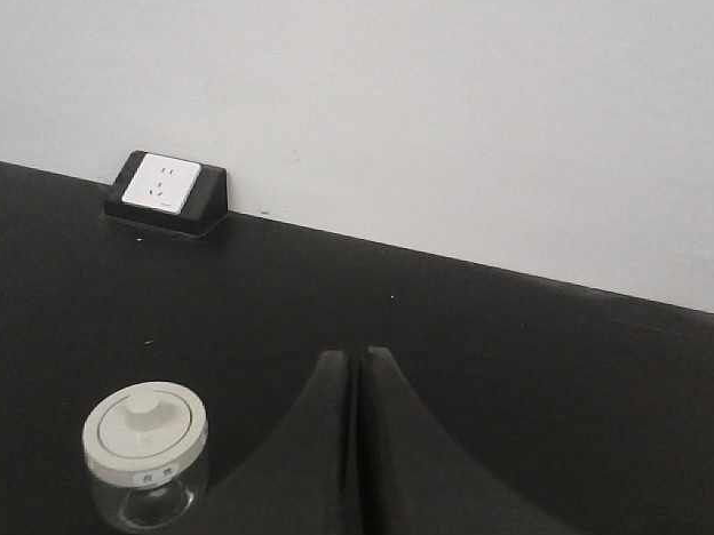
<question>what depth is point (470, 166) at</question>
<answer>71.0 centimetres</answer>
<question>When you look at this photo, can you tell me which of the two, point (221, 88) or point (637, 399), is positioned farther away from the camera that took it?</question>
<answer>Point (221, 88)</answer>
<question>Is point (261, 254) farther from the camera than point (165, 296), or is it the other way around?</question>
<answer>Point (261, 254)</answer>
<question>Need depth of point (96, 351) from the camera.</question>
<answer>55.8 centimetres</answer>
